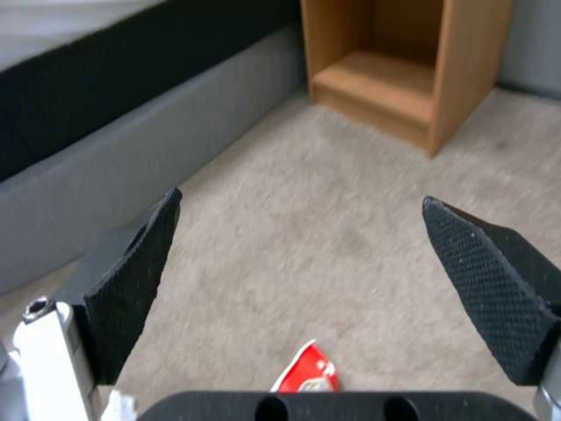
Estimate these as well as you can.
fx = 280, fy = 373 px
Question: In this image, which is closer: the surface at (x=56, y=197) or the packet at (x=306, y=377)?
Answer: packet at (x=306, y=377)

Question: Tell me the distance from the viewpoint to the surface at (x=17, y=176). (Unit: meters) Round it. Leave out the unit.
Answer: 0.54

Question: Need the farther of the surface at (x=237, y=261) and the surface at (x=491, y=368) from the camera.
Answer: surface at (x=237, y=261)

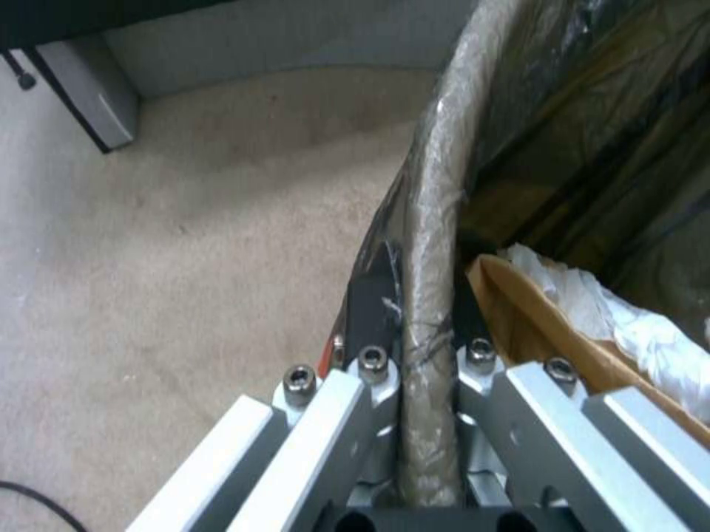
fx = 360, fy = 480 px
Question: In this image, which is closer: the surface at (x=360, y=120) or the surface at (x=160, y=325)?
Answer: surface at (x=160, y=325)

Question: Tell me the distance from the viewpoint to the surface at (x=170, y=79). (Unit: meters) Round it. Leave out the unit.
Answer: 0.66

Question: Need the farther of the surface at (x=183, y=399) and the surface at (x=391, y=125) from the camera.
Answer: surface at (x=391, y=125)

